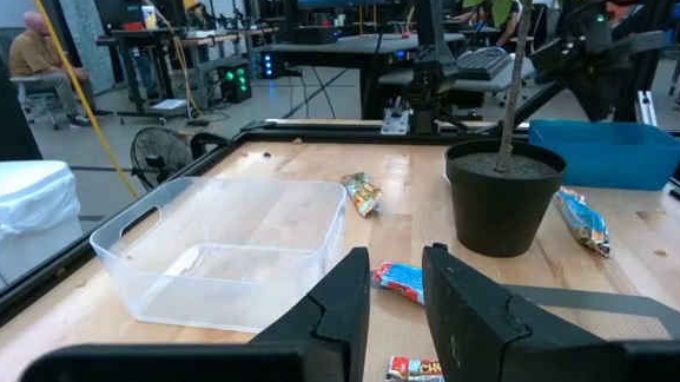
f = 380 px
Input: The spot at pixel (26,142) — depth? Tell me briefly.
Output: 85 in, roughly.
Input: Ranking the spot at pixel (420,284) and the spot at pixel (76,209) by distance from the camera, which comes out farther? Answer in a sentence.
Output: The spot at pixel (76,209) is more distant.
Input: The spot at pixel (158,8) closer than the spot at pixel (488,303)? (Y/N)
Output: N
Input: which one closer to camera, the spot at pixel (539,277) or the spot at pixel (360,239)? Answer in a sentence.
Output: The spot at pixel (539,277) is nearer.
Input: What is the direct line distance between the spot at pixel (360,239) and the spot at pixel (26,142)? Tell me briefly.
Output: ~98 in
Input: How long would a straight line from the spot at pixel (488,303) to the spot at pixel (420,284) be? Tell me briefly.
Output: About 11 in, straight-line.
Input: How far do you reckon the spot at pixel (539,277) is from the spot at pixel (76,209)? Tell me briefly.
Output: About 67 in apart.
